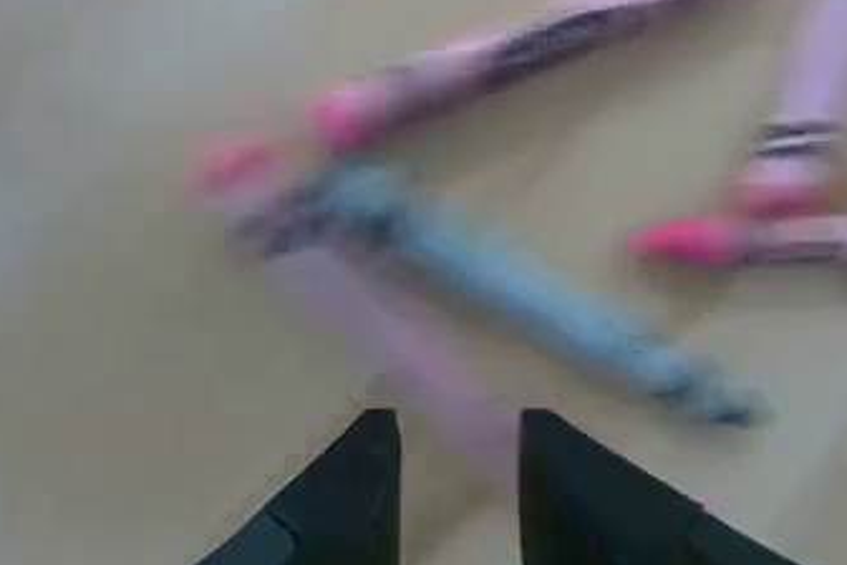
- If we keep only the pixel columns to the left of the pink crayon at (366, 109)'s center, is the grey-blue crayon at (573, 324)'s center kept?
a. yes
b. no
- b
- If a spotlight sweeping sideways lit the grey-blue crayon at (573, 324) first and then the pink crayon at (366, 109), which way was it moving, left or right?
a. right
b. left
- b
